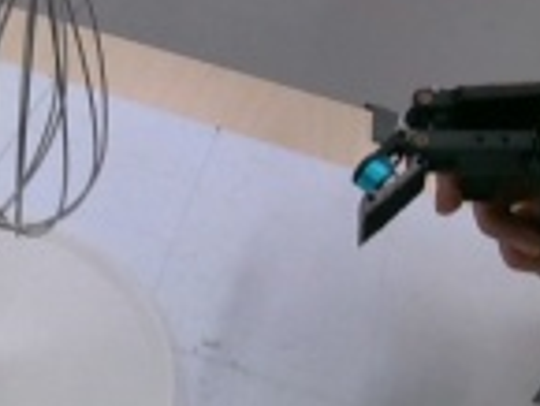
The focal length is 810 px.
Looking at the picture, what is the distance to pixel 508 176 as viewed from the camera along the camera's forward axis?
0.377 meters

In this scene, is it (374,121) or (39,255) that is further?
(374,121)

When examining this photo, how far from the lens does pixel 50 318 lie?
40.6 cm

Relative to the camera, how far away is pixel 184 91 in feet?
2.036

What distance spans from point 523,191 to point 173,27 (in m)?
1.524

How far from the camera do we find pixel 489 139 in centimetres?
35.6

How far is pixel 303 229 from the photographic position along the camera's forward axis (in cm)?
52.4

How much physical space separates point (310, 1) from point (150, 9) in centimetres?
42.4

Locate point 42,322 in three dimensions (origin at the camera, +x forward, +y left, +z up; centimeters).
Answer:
(40.3, 11.7, -6.1)

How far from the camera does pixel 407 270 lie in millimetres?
523

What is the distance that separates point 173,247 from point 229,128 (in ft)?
0.488

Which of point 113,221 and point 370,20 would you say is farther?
point 370,20

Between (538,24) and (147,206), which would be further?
(538,24)

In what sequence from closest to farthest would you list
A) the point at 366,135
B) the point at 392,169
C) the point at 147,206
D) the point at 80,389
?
the point at 392,169 < the point at 80,389 < the point at 147,206 < the point at 366,135

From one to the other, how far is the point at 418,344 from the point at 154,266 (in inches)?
6.24

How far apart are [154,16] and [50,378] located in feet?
5.120

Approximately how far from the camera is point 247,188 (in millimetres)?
538

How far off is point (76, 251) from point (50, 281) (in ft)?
0.085

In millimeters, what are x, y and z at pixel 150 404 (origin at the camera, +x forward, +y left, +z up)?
(387, 58, -98)

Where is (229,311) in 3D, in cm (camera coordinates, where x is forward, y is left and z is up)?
(45.8, 2.4, -6.1)

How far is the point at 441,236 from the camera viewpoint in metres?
0.554

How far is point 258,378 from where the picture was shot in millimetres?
431

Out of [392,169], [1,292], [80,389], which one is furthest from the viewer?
[1,292]
